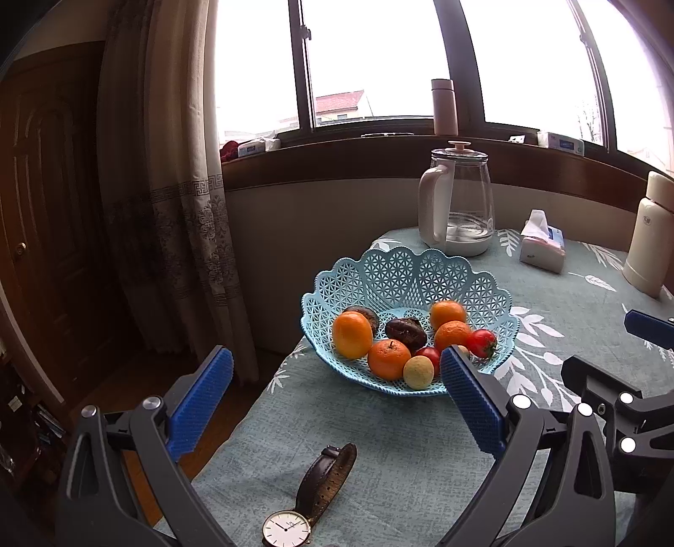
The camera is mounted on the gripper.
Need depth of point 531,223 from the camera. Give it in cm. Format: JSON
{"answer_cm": 41.6}
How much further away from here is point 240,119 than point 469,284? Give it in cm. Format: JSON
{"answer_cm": 60.8}
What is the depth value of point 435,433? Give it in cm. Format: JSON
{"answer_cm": 16.8}
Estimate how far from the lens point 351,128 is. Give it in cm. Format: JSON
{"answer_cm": 74.0}
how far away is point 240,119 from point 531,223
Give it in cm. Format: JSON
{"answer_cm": 108.1}
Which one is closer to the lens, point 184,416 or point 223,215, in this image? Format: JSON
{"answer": "point 184,416"}
